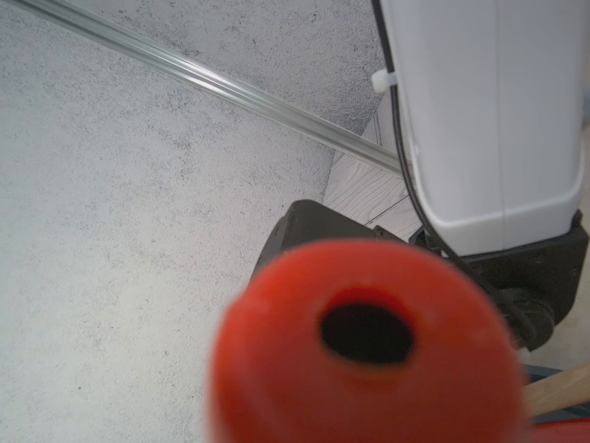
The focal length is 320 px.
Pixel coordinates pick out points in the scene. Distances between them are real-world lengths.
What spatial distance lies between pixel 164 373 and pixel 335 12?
589 mm

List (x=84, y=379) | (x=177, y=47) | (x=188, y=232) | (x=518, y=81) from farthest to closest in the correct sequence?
(x=177, y=47) → (x=188, y=232) → (x=84, y=379) → (x=518, y=81)

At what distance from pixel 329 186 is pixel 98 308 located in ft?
1.502

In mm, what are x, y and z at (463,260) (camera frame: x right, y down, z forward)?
(70, 15, 124)

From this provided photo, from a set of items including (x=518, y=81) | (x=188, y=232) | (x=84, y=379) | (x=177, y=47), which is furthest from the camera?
(x=177, y=47)

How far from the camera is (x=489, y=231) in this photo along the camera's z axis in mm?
116

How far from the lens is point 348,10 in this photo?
527 mm

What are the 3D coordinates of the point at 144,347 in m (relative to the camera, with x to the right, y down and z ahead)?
(-0.230, 0.187, 0.513)

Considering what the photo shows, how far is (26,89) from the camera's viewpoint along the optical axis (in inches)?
24.65

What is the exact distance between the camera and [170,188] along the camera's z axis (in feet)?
2.025

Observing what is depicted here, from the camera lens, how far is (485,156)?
0.352 feet

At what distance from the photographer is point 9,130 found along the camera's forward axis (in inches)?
23.36

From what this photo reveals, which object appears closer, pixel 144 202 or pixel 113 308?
pixel 113 308

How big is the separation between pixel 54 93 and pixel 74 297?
0.337m

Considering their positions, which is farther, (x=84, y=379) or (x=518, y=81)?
(x=84, y=379)

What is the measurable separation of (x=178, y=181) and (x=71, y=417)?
1.234 ft

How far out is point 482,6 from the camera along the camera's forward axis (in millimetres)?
91

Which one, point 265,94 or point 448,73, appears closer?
point 448,73

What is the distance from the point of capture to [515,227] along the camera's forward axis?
0.113 metres

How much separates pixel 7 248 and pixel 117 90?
0.309 metres

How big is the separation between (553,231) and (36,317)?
62.5 centimetres

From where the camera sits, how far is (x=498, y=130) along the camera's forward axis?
0.338ft

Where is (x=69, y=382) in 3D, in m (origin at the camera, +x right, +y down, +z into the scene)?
(-0.321, 0.218, 0.479)
